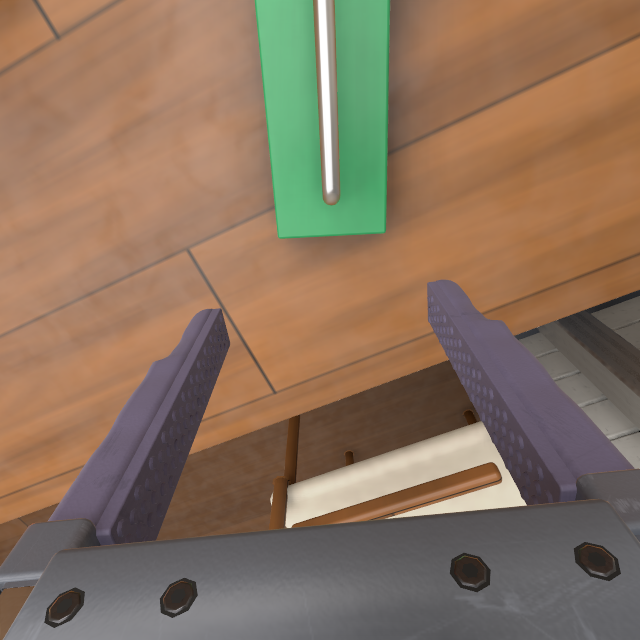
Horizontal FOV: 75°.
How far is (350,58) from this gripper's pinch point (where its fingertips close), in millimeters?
151

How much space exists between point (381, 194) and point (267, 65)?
0.095 meters

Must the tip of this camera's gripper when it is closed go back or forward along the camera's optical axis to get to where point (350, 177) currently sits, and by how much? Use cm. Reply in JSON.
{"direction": "forward", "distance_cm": 8.4}

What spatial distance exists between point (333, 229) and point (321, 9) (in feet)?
0.374

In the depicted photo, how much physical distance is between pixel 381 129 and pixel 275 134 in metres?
0.061

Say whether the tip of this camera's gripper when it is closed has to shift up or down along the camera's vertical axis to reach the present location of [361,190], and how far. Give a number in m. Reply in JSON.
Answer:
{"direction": "up", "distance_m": 0.077}

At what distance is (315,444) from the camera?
4.431 ft

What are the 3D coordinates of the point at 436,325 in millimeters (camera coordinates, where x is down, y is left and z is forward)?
(2, -43, 155)

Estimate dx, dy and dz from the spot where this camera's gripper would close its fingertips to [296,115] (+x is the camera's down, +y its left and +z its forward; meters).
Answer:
(-0.114, 0.016, 0.070)

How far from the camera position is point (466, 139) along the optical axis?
0.890ft

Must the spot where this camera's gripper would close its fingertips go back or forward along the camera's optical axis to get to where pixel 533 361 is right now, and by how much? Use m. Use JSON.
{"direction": "back", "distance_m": 0.063}

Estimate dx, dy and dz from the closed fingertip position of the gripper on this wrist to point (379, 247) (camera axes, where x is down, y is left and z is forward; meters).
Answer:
(-0.050, -0.041, 0.135)

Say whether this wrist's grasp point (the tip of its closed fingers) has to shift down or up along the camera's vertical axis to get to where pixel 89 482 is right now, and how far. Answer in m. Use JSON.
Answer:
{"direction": "down", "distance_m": 0.037}

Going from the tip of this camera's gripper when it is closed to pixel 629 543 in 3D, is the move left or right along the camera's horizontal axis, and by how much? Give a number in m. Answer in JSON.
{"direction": "right", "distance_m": 0.036}

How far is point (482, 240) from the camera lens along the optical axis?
0.301m

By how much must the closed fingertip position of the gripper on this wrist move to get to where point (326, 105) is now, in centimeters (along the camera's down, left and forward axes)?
(-10.1, -0.1, 3.5)

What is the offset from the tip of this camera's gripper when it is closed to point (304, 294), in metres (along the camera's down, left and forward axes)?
(-0.017, 0.014, 0.151)

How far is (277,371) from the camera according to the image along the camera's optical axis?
0.349m

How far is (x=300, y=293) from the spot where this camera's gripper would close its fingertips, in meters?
0.152

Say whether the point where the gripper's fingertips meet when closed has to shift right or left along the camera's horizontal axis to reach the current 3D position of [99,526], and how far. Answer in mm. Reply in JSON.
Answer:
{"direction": "left", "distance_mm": 44}
